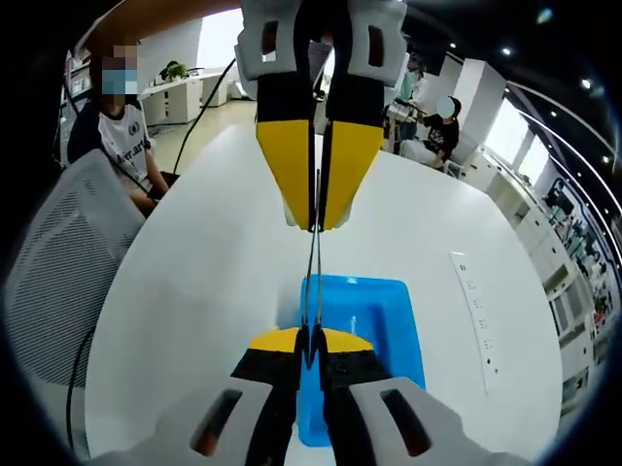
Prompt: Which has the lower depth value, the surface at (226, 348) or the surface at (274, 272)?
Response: The surface at (226, 348).

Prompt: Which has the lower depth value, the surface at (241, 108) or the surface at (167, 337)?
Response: The surface at (167, 337).

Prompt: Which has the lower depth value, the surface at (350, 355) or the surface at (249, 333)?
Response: The surface at (350, 355).

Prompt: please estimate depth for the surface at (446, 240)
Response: ~0.384 metres.

